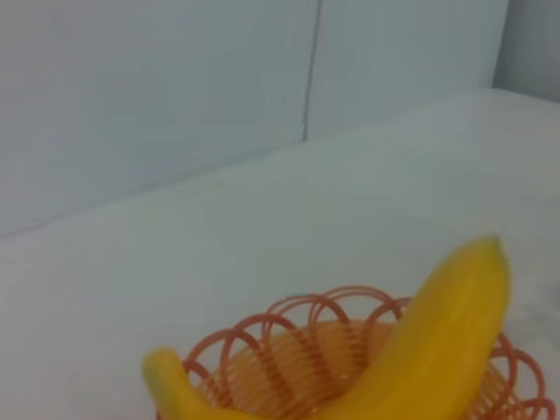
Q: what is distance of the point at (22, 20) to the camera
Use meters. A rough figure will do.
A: I'd say 0.47 m.
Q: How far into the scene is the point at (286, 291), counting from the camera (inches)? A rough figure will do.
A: It's 19 in away.
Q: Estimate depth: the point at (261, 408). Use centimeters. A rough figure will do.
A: The point at (261, 408) sits about 36 cm away.
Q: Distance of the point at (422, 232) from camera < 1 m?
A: Yes
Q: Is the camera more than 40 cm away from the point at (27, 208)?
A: Yes
